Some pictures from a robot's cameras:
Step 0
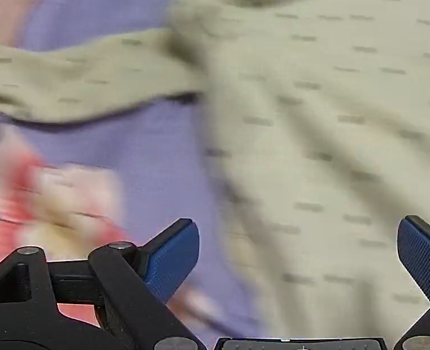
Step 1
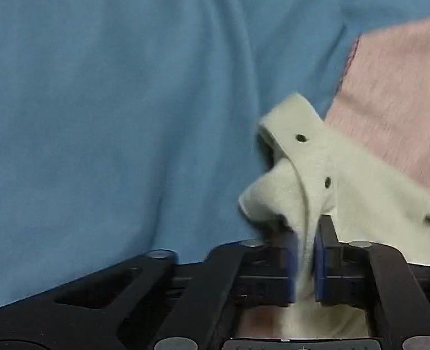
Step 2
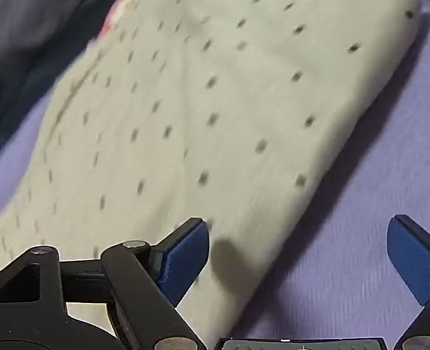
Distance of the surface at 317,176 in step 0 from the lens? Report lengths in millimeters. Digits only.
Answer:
217
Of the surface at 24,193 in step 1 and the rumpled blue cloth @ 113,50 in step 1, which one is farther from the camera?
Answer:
rumpled blue cloth @ 113,50 in step 1
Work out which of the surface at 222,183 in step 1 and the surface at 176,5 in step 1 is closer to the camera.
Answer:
surface at 222,183 in step 1
